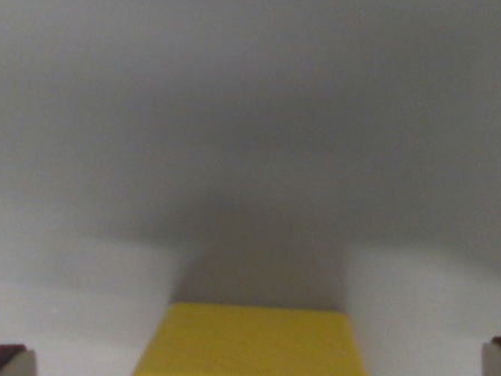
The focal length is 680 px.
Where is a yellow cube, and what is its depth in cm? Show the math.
Position in the image: (204, 339)
Endpoints: (152, 339), (352, 339)
Apparent size = 352 - 152 = 200 px
True size ≈ 4.3 cm
Depth = focal length · true size / apparent size = 680 · 4.3 / 200 = 14.6 cm
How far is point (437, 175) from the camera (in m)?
0.164
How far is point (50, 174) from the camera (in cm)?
16.4
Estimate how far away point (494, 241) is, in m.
0.165
